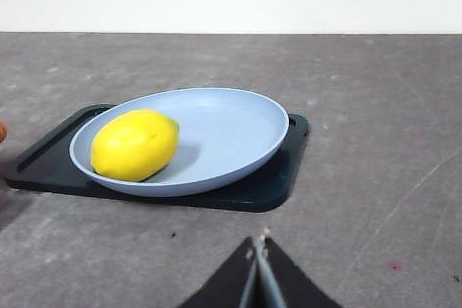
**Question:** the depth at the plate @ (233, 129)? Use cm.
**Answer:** 45 cm

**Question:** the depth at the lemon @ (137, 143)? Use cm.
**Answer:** 35 cm

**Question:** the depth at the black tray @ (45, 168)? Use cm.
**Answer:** 42 cm

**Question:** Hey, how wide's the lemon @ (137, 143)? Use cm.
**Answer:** 7 cm

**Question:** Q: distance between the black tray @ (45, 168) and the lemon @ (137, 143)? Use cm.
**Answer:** 12 cm

